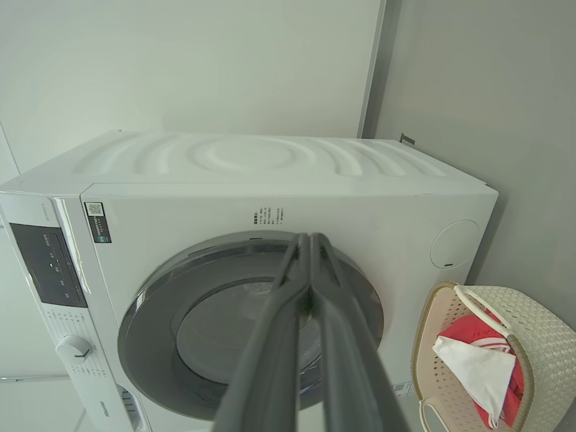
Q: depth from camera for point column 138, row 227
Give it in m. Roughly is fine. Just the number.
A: 0.35
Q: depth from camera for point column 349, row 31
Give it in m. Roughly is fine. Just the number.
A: 0.75
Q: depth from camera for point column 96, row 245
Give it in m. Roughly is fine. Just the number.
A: 0.36
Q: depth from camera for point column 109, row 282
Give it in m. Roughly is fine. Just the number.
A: 0.38
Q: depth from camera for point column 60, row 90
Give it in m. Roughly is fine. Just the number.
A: 0.72
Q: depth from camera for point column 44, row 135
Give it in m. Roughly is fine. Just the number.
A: 0.75
